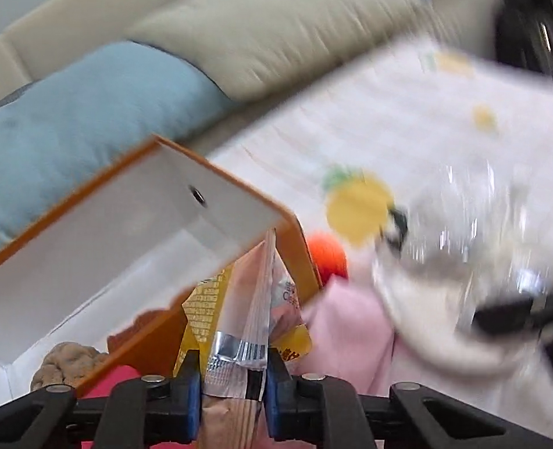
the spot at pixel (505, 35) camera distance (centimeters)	80.6
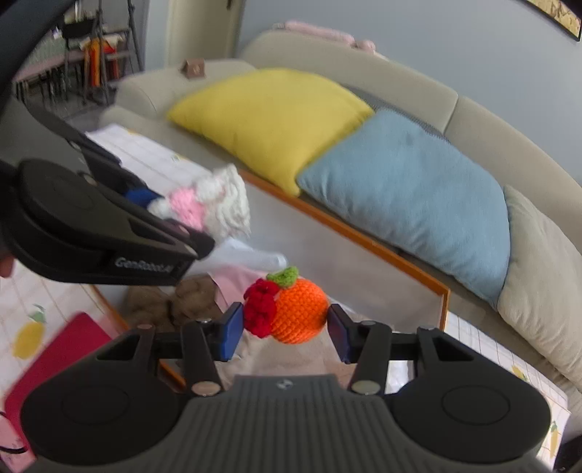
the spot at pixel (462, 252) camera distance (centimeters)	36.9
